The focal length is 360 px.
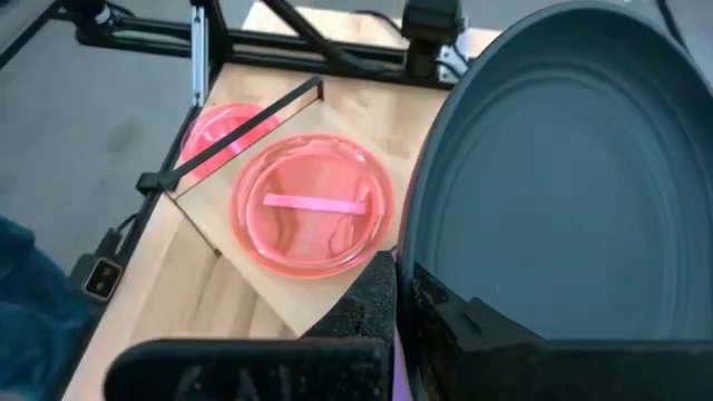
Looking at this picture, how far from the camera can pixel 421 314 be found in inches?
3.09

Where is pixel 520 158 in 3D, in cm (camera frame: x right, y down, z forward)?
(6.5, -1.7, 14.2)

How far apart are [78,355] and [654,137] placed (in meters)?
0.564

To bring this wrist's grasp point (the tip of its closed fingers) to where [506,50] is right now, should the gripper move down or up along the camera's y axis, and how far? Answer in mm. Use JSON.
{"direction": "up", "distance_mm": 71}

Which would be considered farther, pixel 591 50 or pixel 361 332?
pixel 591 50

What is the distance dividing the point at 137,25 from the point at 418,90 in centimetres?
53.5

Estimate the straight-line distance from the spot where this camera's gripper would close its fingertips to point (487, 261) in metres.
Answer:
0.046

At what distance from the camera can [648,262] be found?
0.535 feet

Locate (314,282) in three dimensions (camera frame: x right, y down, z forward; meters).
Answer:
(-0.037, 0.070, 0.316)

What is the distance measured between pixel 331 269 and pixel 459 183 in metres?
0.202

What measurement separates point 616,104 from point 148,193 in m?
0.554

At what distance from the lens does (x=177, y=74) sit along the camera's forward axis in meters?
1.788

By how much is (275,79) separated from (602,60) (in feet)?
1.859

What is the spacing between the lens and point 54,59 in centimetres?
182.8

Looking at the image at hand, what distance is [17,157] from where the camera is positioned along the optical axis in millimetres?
1532

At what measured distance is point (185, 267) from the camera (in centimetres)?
46.8

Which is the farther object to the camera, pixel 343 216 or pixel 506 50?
pixel 343 216

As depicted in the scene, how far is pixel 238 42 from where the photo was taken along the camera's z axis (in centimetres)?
65.7

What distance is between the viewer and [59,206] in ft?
4.651

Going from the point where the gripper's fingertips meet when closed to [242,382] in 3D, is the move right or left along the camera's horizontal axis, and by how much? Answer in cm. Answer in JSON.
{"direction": "left", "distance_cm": 2.2}

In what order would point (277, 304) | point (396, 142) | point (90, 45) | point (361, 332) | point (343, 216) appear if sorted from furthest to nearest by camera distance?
point (90, 45), point (396, 142), point (343, 216), point (277, 304), point (361, 332)

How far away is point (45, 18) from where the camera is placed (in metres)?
1.985

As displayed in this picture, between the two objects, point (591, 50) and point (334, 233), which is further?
point (334, 233)

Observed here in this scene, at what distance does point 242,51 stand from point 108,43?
0.258 metres

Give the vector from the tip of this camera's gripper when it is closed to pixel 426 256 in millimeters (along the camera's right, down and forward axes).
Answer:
(12, 0, 11)

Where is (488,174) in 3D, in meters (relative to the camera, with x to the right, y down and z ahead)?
(0.050, -0.011, 0.138)

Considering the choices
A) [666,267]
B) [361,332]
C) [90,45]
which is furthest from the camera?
[90,45]
